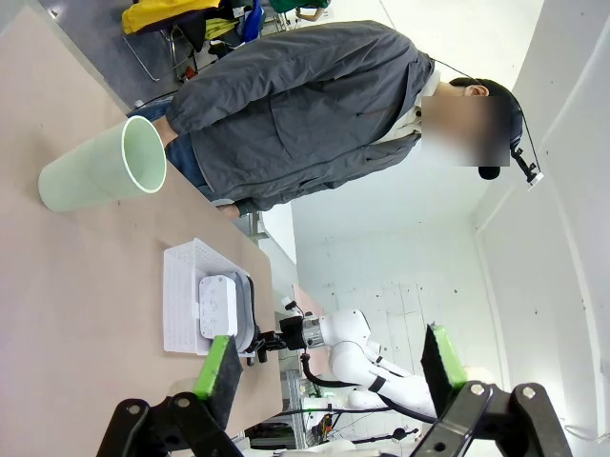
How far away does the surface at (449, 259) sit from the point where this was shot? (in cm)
374

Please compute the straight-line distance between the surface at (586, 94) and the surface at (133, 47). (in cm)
300

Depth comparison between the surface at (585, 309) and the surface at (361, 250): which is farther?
surface at (361, 250)

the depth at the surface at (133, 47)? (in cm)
185

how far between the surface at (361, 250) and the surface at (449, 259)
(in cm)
103

